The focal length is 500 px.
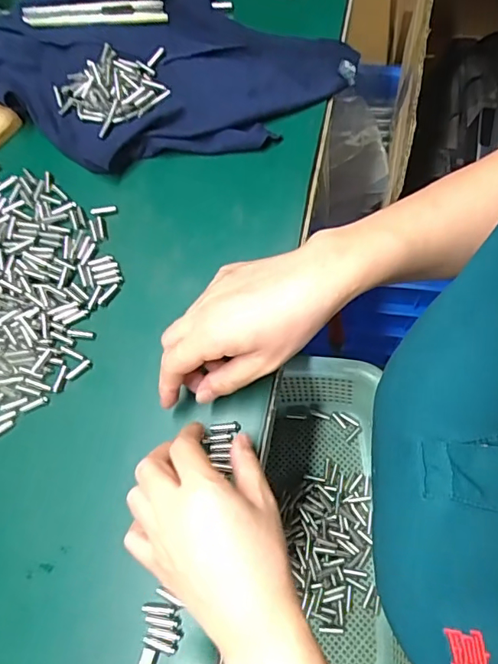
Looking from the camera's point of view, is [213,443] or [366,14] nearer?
[213,443]

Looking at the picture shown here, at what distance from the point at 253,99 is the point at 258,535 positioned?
0.368 meters

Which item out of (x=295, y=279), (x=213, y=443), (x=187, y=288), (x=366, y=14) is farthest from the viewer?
(x=366, y=14)

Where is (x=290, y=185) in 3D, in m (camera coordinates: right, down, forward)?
(0.037, -0.124, 0.431)

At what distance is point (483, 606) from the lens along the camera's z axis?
180mm

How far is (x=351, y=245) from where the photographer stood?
12.39 inches

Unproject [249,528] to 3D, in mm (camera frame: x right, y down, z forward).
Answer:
(1, 110, 273)

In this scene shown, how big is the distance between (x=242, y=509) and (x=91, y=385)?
0.172m

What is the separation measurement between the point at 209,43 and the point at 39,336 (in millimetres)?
309

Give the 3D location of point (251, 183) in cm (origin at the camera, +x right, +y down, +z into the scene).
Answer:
(0.4, -12.4, 43.3)

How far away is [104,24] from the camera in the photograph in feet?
1.616

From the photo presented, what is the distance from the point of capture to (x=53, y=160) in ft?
1.557

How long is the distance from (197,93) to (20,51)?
169mm

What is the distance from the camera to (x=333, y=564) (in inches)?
17.39

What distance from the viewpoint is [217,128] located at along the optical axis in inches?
17.67

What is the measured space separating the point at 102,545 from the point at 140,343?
15.0 cm

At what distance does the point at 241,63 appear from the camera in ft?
1.546

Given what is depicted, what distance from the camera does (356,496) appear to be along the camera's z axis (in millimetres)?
461

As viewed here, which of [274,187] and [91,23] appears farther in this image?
[91,23]

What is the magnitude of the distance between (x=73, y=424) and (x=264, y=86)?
333 millimetres

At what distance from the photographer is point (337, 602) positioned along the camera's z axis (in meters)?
0.432

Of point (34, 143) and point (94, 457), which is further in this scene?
point (34, 143)

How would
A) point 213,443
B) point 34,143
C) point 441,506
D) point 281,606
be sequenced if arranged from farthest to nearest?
point 34,143
point 213,443
point 281,606
point 441,506
